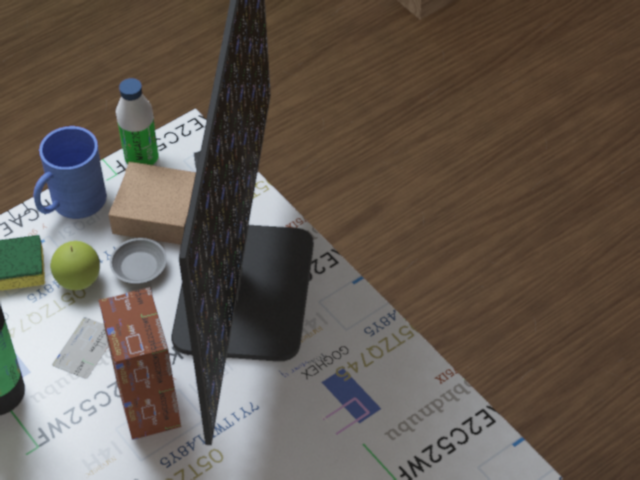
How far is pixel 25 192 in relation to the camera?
3031mm

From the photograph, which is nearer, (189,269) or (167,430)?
(189,269)

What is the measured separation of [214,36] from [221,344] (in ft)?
5.07

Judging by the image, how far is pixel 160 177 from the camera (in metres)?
2.15

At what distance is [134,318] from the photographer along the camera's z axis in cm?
184.2

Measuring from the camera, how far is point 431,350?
2014 mm

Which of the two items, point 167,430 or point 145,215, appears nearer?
point 167,430

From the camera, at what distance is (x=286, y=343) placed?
2013 mm

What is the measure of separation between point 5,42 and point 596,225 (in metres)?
1.30

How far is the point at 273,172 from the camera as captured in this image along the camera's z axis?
10.011 ft

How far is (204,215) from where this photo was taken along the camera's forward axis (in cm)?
165.8

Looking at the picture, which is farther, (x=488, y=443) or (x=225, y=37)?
(x=488, y=443)

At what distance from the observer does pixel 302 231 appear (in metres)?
2.13

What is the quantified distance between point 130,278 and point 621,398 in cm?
101.9

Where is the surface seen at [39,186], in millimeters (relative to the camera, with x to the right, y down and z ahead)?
(-378, -72, 2091)

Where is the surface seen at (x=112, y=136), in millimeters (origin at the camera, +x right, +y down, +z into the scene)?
(-417, -208, 3120)

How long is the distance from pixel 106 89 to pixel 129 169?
107.4cm
